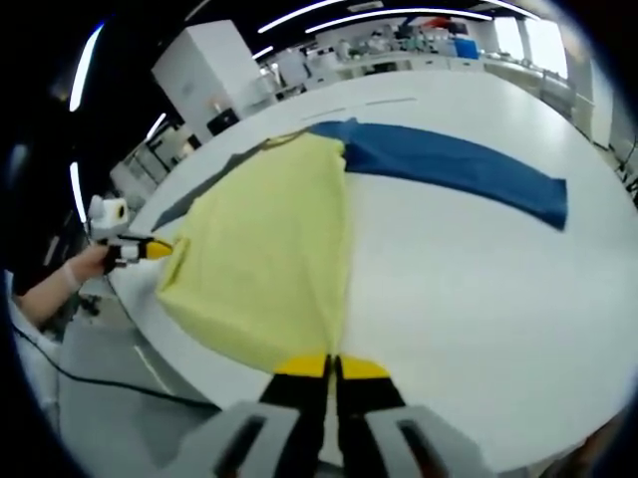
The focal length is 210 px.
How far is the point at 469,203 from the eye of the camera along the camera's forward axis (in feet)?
0.495

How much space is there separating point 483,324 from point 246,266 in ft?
0.658

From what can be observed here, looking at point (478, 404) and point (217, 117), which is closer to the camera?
point (478, 404)

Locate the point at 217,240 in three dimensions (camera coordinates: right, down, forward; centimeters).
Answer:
(-14.7, -2.0, 24.8)

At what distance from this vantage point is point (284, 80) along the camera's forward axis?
174.9 centimetres

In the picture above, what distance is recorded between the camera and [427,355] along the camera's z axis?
0.341 ft

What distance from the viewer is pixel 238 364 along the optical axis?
5.54 inches

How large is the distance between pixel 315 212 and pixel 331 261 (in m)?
0.069

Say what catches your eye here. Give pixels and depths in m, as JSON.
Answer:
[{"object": "worktop", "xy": [470, 299], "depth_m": 0.111}]

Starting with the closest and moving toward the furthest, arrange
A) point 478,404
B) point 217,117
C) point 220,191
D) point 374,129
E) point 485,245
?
1. point 478,404
2. point 485,245
3. point 374,129
4. point 220,191
5. point 217,117

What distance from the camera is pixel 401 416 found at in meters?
0.051

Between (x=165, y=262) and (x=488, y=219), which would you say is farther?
(x=165, y=262)

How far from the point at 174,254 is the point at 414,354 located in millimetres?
358

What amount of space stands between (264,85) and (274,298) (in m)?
2.755

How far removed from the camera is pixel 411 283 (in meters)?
0.134

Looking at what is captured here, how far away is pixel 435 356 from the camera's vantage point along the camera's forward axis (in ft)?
0.334

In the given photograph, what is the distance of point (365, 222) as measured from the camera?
180 mm

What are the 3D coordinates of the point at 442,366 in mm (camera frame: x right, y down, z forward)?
(66, 65, 96)
